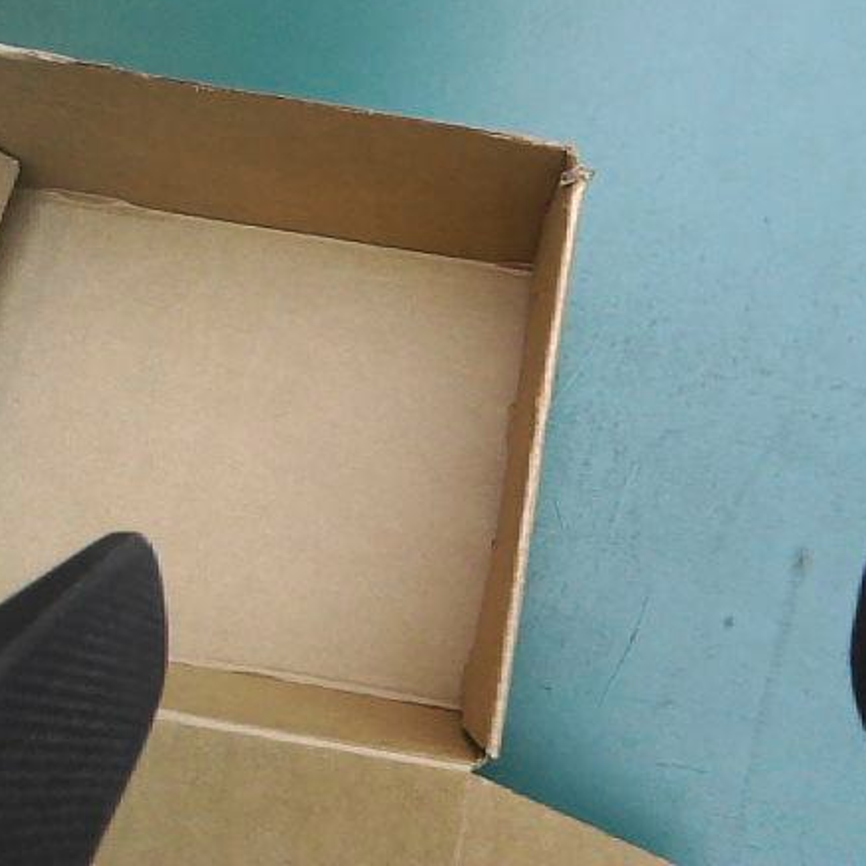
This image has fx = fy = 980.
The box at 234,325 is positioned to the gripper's left.
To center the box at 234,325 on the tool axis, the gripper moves 11cm to the left and 6cm down.
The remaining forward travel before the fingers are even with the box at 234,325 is 28cm.
